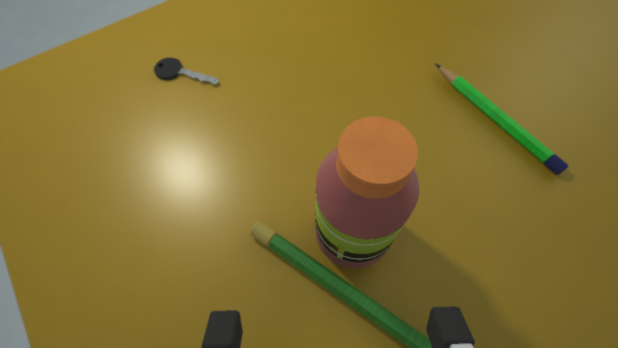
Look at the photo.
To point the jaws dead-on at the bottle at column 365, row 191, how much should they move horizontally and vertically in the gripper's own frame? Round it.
Move 0.01 m to the right and 0.04 m up.
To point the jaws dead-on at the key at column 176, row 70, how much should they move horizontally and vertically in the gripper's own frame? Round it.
Move 0.11 m to the left and 0.05 m up.
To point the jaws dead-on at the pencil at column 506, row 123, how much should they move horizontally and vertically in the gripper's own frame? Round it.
Move 0.13 m to the right and 0.02 m up.
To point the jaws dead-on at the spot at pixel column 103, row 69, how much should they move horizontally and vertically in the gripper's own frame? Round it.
Move 0.17 m to the left and 0.05 m up.
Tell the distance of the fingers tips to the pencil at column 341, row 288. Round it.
roughly 0.06 m
